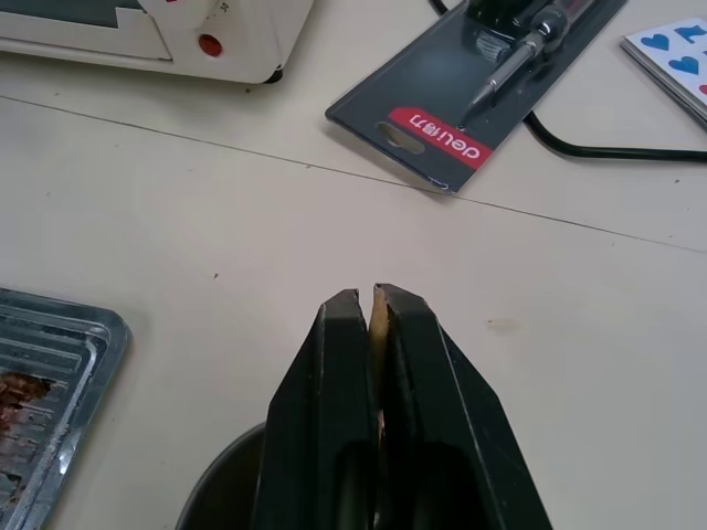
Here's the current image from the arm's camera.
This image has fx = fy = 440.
camera range to point (420,57) = 11 inches
camera range to point (512,231) = 9 inches
depth reading for point (412,103) = 10 inches
viewer distance to point (391,203) = 9 inches
point (49,480) depth (from camera) = 7 inches
far object point (527,23) vs point (470,170) = point (527,23)
